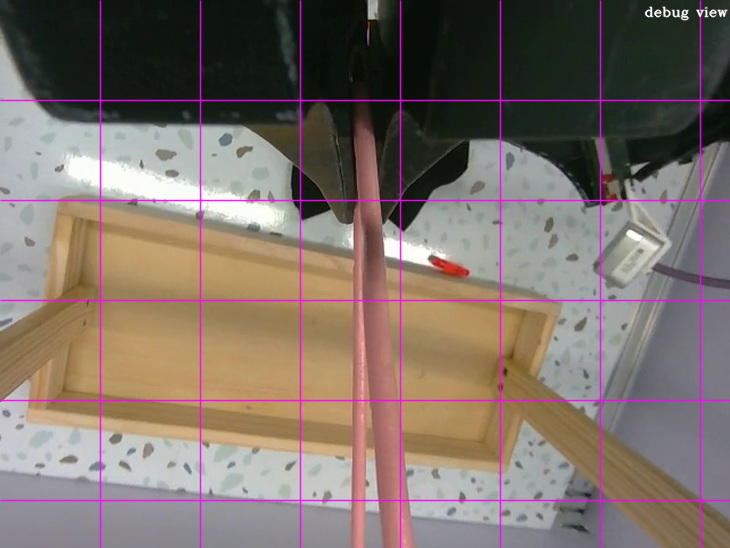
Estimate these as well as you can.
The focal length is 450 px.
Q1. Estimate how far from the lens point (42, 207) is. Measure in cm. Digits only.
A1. 46.8

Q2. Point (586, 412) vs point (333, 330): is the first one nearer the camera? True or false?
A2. False.

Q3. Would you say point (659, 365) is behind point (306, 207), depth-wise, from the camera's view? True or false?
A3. True.

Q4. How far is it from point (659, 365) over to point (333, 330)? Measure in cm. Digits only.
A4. 51.5

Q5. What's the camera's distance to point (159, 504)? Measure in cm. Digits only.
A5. 53.4

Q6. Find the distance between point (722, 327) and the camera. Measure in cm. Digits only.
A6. 60.9

